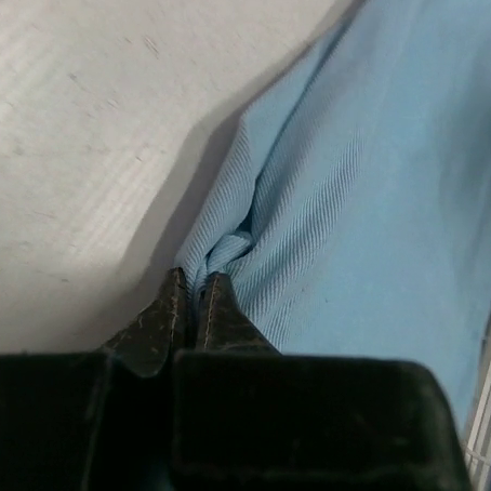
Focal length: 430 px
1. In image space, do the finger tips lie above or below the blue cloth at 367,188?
In the image, the finger tips are below the blue cloth at 367,188.
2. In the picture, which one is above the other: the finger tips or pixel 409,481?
In the picture, the finger tips are above pixel 409,481.
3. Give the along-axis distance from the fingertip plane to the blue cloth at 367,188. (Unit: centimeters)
Approximately 8.5 cm.
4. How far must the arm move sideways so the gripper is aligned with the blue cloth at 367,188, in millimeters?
I'd say 86 mm to the right.
